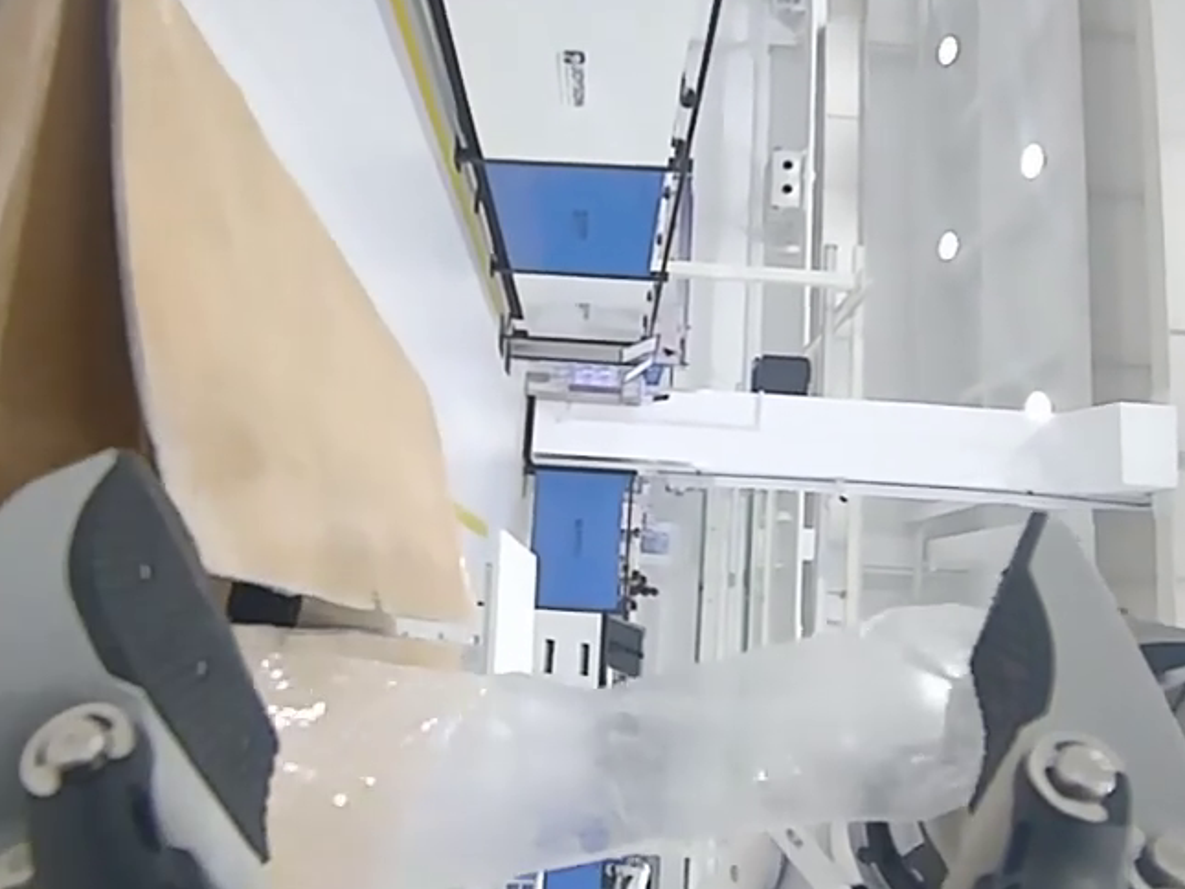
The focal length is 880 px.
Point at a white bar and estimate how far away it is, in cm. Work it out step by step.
Location: (1119, 452)
Opposite edges: (534, 437), (1176, 455)
Size in pixels = sqrt((1176 - 534)^2 + (455 - 437)^2) = 642 px
Real size: about 410.5 cm
Distance from the camera = focal length * real size / size in pixels = 880 * 410.5 / 642 = 562.7 cm
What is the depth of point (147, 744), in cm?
8.0
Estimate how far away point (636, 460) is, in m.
6.139
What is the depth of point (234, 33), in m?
1.833
